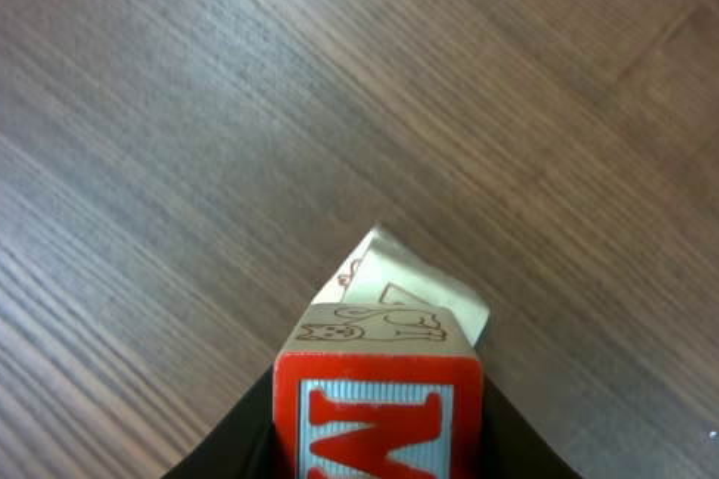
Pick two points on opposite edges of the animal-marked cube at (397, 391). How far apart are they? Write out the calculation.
Real size ~ 3.1 cm
Opposite edges: (274, 391), (481, 391)
Size in the image = 481 - 274 = 207 px
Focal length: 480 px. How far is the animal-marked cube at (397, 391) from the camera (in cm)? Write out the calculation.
Distance from the camera = focal length * real size / size in the image = 480 * 3.1 / 207 = 7.2 cm
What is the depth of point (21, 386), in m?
0.17
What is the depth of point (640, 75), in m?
0.16
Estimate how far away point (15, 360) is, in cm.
17.0
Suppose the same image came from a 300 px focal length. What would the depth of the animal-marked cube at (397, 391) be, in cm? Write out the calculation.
Distance from the camera = focal length * real size / size in the image = 300 * 3.1 / 207 = 4.5 cm
